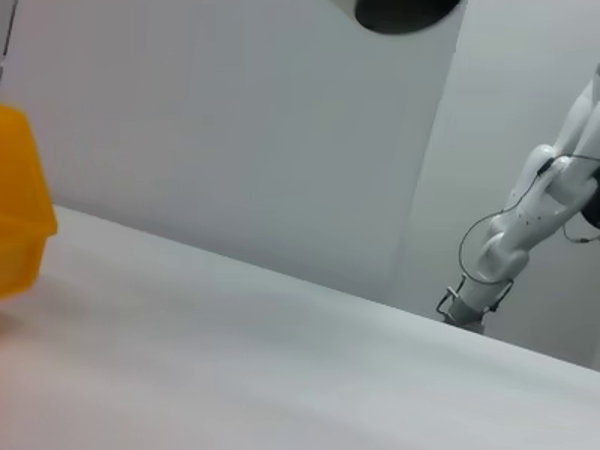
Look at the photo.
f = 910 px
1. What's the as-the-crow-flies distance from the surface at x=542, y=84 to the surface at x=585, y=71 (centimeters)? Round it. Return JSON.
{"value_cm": 11}
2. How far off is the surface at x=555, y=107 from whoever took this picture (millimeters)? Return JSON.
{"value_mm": 2324}
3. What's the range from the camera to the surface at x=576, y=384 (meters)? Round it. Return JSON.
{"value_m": 0.70}
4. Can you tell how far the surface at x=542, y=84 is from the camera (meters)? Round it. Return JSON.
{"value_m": 2.32}
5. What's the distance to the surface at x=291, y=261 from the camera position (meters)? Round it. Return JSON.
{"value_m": 0.82}
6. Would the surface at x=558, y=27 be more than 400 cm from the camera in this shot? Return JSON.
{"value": false}
